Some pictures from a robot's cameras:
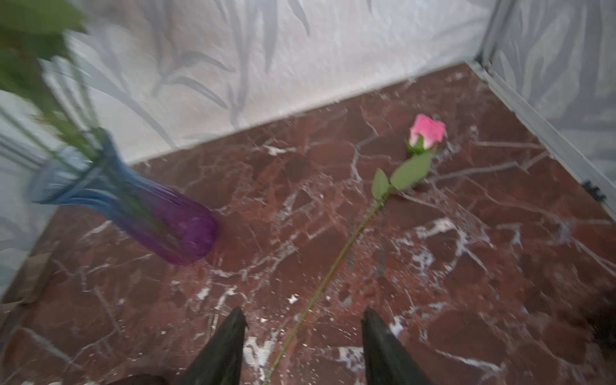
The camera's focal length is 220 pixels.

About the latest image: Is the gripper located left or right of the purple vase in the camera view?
right

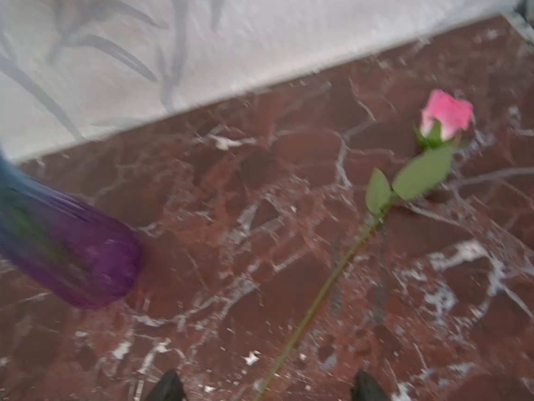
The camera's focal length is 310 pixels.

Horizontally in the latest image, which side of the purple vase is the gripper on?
right

